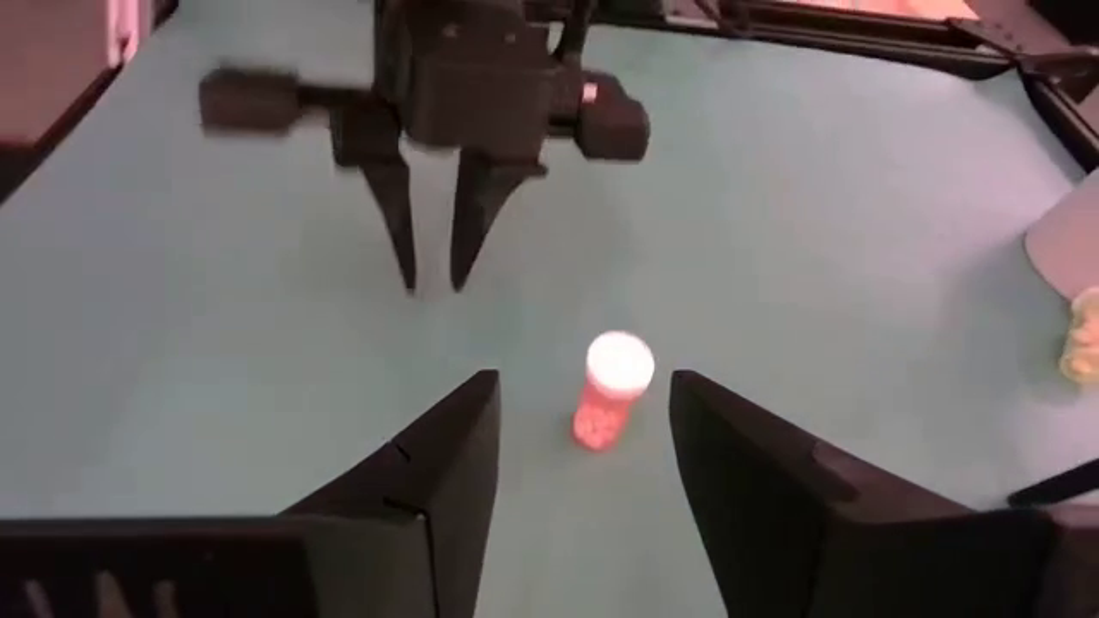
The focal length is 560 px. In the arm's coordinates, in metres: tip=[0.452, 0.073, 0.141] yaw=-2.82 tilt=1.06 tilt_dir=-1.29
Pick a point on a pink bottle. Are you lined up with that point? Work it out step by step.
Pink bottle: pixel (608, 392)
Where the gripper would land if lowered vertically: (545, 590)
Error right in the image ≈ 0.019 m
Error up in the image ≈ 0.053 m
Image right, in the arm's axes = (cos(yaw), sin(yaw)) = (cos(-2.82), sin(-2.82)) = (-0.949, -0.316)
Image up, in the arm's axes = (-sin(yaw), cos(yaw)) = (0.316, -0.949)
Move = error right · image right + error up · image up = 0.019 · (-0.949, -0.316) + 0.053 · (0.316, -0.949) = (-0.001, -0.056) m
New position = tip + move = (0.452, 0.073) + (-0.001, -0.056) = (0.451, 0.017) m
Distance to move = √((-0.001)² + (-0.056)²) = 0.056 m
Lined up (within 0.02 m)? 0.056 ≥ 0.02, so no
